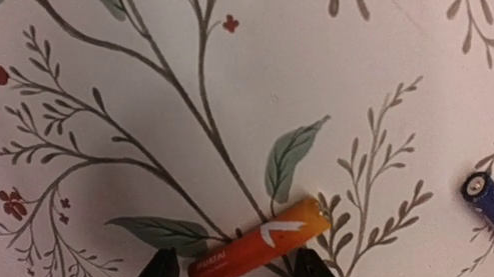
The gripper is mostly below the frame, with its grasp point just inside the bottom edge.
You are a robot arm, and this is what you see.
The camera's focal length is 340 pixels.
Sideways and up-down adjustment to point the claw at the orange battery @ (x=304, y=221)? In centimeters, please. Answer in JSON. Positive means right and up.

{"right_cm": 1.8, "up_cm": 1.8}

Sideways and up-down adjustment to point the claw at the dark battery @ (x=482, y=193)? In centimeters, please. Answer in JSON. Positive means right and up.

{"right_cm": 6.9, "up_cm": 2.9}

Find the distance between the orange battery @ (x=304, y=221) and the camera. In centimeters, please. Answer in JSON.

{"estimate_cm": 8.6}

